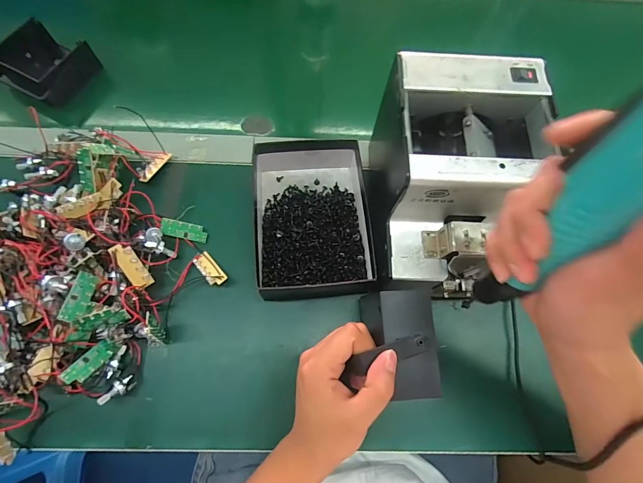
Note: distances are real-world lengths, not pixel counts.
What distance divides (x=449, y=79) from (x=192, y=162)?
11.52 inches

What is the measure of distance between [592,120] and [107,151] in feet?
1.315

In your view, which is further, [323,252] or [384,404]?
[323,252]

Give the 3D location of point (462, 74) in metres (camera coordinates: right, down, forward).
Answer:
(0.113, -0.134, 0.273)

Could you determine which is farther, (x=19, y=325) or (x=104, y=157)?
(x=104, y=157)

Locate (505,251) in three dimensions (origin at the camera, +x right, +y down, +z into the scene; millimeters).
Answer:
(104, 6, 191)

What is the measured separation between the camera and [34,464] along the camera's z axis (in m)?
0.692

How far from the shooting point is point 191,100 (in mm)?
780

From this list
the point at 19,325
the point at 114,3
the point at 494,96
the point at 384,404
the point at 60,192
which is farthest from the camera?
the point at 114,3

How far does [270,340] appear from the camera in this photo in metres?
0.337

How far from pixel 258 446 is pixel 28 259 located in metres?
0.275

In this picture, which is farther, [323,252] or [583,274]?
[323,252]

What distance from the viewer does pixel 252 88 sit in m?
0.779

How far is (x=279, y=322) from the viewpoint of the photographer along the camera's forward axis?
0.344 metres

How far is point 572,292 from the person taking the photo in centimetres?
17.0

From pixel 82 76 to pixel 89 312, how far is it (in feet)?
1.078

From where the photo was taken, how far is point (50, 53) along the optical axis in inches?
18.61

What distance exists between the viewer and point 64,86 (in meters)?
0.422

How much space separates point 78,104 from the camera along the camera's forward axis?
1.485 feet

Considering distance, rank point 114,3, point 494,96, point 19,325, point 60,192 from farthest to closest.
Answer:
point 114,3
point 60,192
point 19,325
point 494,96

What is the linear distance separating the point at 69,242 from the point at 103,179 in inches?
3.19

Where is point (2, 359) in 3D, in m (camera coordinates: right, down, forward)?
(-0.272, 0.100, 0.289)

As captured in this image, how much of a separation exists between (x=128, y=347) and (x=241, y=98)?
2.116 feet
